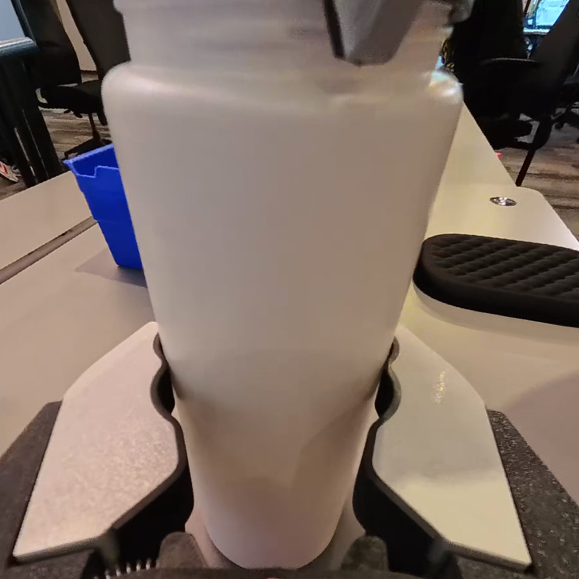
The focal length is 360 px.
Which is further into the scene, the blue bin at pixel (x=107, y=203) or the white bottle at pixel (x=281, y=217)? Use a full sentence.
Of the two, the blue bin at pixel (x=107, y=203) and the white bottle at pixel (x=281, y=217), the farther is the blue bin.

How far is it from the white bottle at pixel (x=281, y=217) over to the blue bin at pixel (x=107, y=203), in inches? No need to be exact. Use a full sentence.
In the real scene, the white bottle at pixel (x=281, y=217) and the blue bin at pixel (x=107, y=203) are separated by 13 in, point to point.

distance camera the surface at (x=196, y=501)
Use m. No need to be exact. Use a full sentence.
The depth of the surface at (x=196, y=501) is 0.17 m.

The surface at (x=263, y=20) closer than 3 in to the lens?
Yes

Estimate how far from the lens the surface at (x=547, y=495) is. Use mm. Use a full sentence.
The surface at (x=547, y=495) has a depth from the camera of 65 mm.

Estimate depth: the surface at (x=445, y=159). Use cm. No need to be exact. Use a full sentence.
The camera is separated from the surface at (x=445, y=159) by 8 cm.

